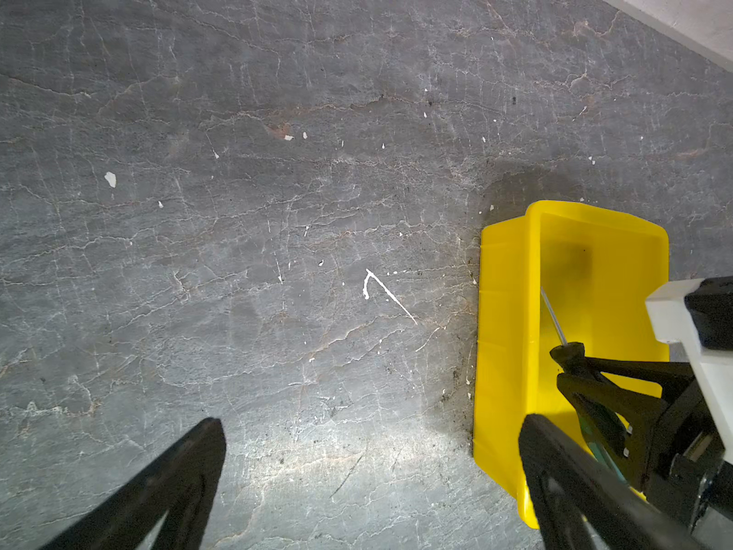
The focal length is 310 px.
The segment joining the surface at x=335, y=174 and the surface at x=670, y=489 has a length of 304 millimeters.
The distance from the camera to the surface at x=680, y=80 is 435 millimeters.
Comparing the surface at x=670, y=489 with the surface at x=86, y=368, the object at greater depth is the surface at x=86, y=368.
The real-world distance between the surface at x=86, y=368 and the surface at x=63, y=139 is approximately 147 millimeters.
The distance from the surface at x=165, y=23 to the surface at x=313, y=165 is 143 millimeters.
